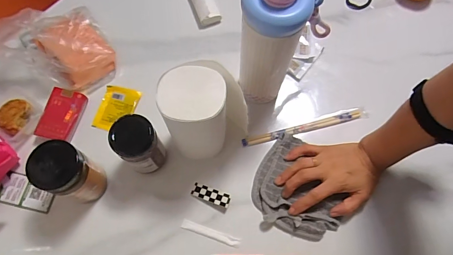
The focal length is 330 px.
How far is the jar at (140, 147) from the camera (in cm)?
46.9
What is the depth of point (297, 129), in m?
0.522
